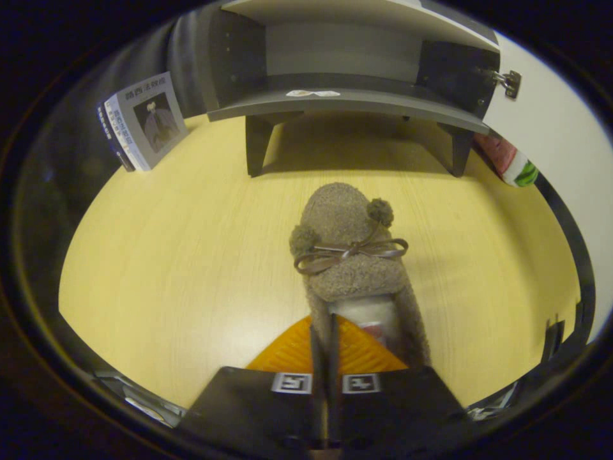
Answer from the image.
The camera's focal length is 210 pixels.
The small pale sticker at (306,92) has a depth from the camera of 0.206 m.
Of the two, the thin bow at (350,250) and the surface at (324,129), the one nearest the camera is the thin bow at (350,250).
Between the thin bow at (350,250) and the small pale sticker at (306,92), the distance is 0.224 m.
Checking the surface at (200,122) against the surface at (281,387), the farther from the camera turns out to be the surface at (200,122).
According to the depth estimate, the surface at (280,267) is 0.210 m from the camera.
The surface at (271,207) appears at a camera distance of 0.258 m.
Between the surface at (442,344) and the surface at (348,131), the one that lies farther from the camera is the surface at (348,131).
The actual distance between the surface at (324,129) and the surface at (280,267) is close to 0.317 m.
